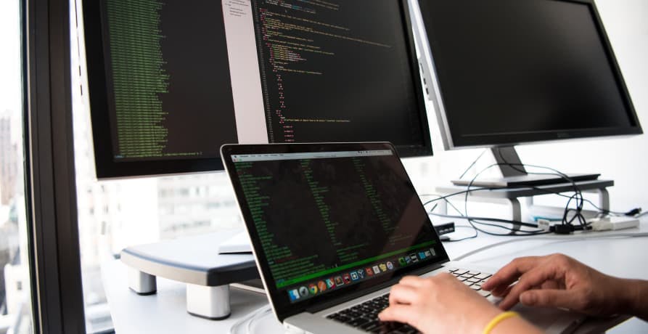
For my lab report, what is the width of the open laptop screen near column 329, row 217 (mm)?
My estimate is 286 mm.
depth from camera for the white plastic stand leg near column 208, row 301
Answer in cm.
66 cm or so.
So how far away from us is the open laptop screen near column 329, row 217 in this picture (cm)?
Roughly 68 cm.
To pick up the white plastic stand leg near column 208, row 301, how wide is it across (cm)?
Roughly 6 cm.
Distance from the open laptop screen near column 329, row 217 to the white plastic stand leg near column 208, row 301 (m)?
The distance is about 0.19 m.
